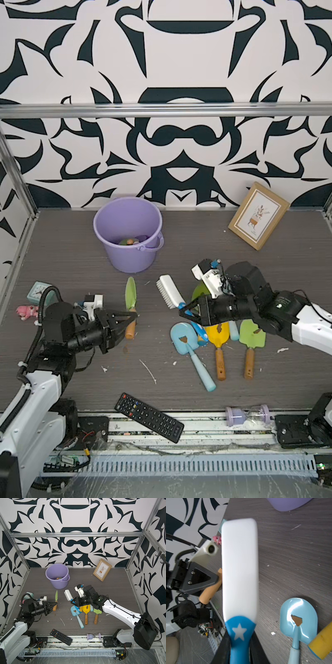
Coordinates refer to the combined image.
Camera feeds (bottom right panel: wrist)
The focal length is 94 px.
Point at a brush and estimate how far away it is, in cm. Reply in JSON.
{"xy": [239, 568], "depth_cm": 7.8}
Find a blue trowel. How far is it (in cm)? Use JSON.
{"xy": [305, 609], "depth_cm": 19.8}
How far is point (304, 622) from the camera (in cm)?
20.0
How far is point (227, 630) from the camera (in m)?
0.08
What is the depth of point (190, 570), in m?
0.20
